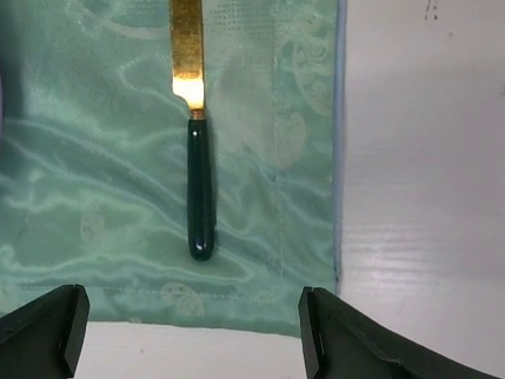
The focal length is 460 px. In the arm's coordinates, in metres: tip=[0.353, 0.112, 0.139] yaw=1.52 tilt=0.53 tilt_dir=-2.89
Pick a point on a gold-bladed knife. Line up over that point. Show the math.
Gold-bladed knife: at (187, 28)
Going straight down, the gripper lands at: (237, 197)
Error right in the picture: about -0.026 m
Error up in the picture: about 0.087 m
Picture right, in the arm's axes = (cos(yaw), sin(yaw)) = (cos(1.52), sin(1.52)) = (0.051, 0.999)
Picture up, in the arm's axes = (-sin(yaw), cos(yaw)) = (-0.999, 0.051)
Move = error right * picture right + error up * picture up = -0.026 * (0.051, 0.999) + 0.087 * (-0.999, 0.051) = (-0.088, -0.022) m
New position = tip + move = (0.353, 0.112) + (-0.088, -0.022) = (0.265, 0.090) m
Distance to move = sqrt((-0.088)^2 + (-0.022)^2) = 0.091 m
Already lined up (within 0.02 m)? 0.091 >= 0.02, so no
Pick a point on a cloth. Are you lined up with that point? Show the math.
Cloth: at (79, 205)
Going straight down, the gripper lands at: (237, 197)
Error right in the picture: about -0.094 m
Error up in the picture: about -0.008 m
Picture right, in the arm's axes = (cos(yaw), sin(yaw)) = (cos(1.52), sin(1.52)) = (0.051, 0.999)
Picture up, in the arm's axes = (-sin(yaw), cos(yaw)) = (-0.999, 0.051)
Move = error right * picture right + error up * picture up = -0.094 * (0.051, 0.999) + (-0.008) * (-0.999, 0.051) = (0.003, -0.094) m
New position = tip + move = (0.353, 0.112) + (0.003, -0.094) = (0.356, 0.018) m
Distance to move = sqrt(0.003^2 + (-0.094)^2) = 0.094 m
Lined up (within 0.02 m)? 0.094 >= 0.02, so no
